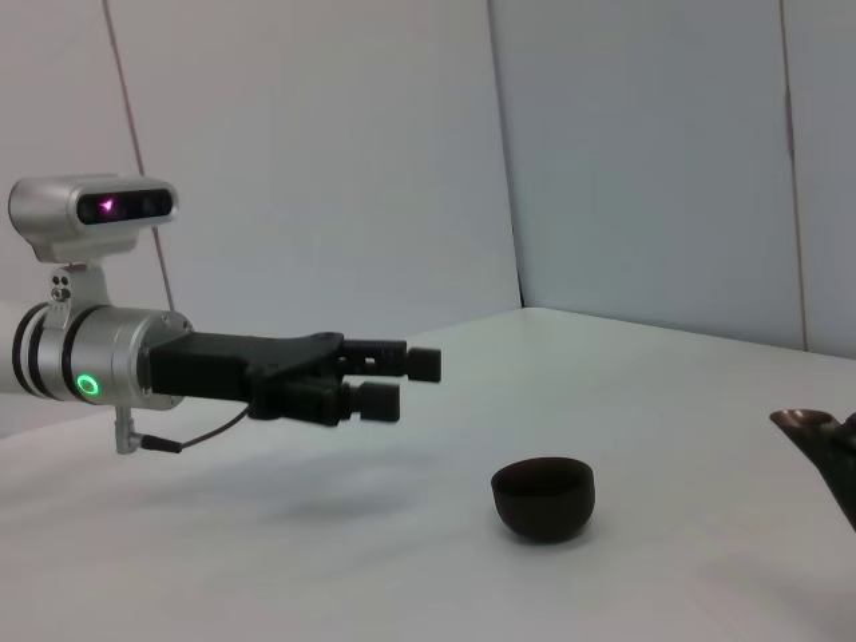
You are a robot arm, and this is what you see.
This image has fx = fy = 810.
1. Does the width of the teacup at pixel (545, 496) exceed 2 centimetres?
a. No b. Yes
b.
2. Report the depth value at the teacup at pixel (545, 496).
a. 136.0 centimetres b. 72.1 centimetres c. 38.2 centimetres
c.
